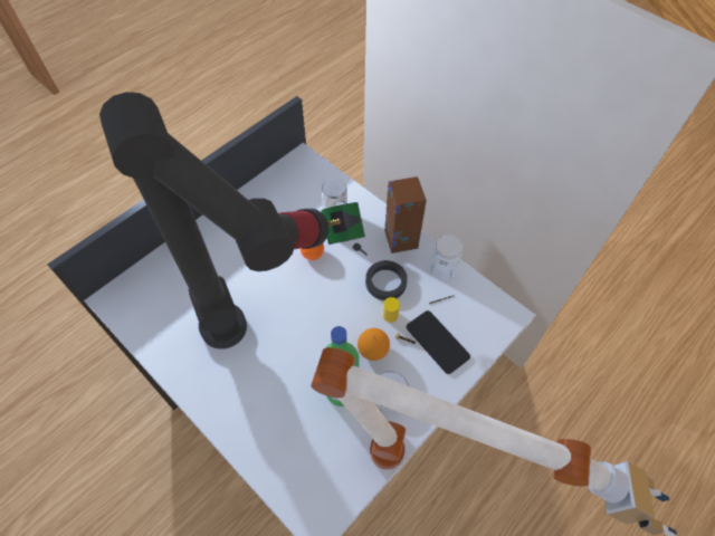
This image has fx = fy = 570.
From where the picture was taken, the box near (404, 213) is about 1.35 meters away.
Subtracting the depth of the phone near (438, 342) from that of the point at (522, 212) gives 0.29 meters.
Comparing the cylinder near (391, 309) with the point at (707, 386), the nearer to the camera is the cylinder near (391, 309).
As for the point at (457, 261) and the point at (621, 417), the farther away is the point at (621, 417).
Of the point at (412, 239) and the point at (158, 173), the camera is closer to the point at (158, 173).
